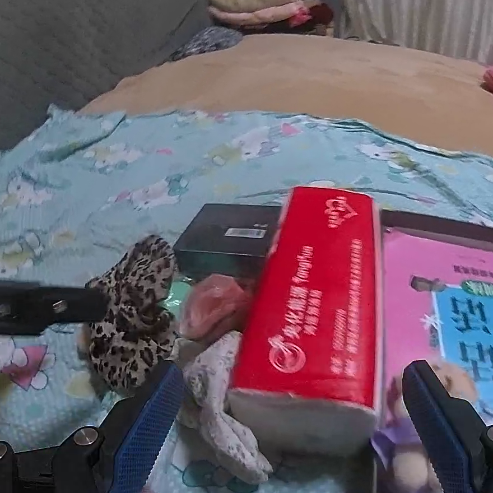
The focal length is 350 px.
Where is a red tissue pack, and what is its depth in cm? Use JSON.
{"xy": [307, 391], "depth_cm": 15.0}
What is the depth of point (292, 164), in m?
0.472
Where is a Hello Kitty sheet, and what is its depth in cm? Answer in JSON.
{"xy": [55, 209], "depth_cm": 38.7}
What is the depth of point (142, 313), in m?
0.200
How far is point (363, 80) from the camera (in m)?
0.815
